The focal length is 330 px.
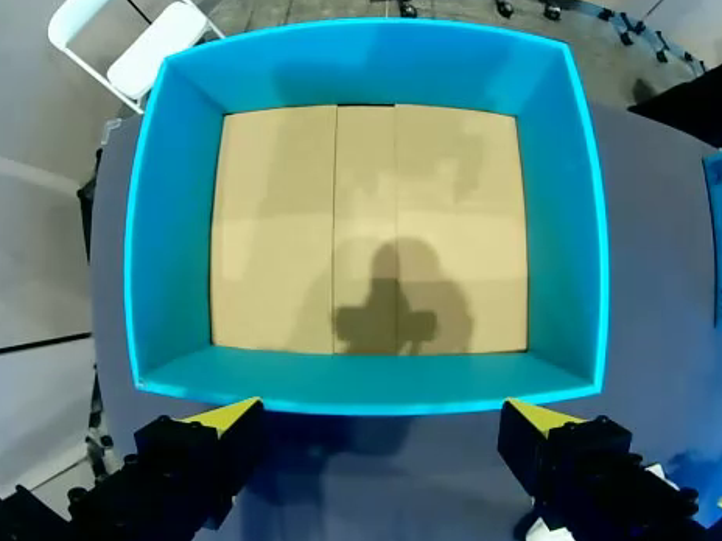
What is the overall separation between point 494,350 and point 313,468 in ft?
0.832

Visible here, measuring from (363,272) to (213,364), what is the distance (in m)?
0.175

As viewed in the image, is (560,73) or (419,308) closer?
(560,73)

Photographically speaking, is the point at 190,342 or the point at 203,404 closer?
the point at 190,342

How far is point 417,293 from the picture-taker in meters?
0.335

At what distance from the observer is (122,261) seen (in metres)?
0.367

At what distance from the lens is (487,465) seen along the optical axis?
1.076 ft

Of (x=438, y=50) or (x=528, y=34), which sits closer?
(x=528, y=34)

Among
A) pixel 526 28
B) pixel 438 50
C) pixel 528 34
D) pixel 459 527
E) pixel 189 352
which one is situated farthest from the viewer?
pixel 526 28

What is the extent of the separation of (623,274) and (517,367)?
0.721ft

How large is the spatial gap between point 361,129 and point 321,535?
20.42 inches

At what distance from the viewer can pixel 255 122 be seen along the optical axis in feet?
1.151

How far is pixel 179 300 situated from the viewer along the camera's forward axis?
290 millimetres

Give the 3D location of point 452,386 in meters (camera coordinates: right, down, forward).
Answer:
(0.068, 0.088, 0.232)

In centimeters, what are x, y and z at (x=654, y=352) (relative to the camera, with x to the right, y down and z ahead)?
(41.0, 11.3, 31.5)

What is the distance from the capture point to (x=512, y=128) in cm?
33.3

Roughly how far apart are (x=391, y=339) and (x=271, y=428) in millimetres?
179

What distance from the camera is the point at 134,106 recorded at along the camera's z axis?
0.910 m

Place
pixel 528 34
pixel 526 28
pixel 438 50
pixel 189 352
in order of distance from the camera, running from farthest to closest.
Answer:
1. pixel 526 28
2. pixel 189 352
3. pixel 438 50
4. pixel 528 34

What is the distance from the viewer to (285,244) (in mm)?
345

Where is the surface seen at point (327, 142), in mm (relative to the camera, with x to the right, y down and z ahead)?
(-38, -142, 345)

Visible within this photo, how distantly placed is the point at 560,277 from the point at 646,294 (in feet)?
0.701

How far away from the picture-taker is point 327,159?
1.131 ft
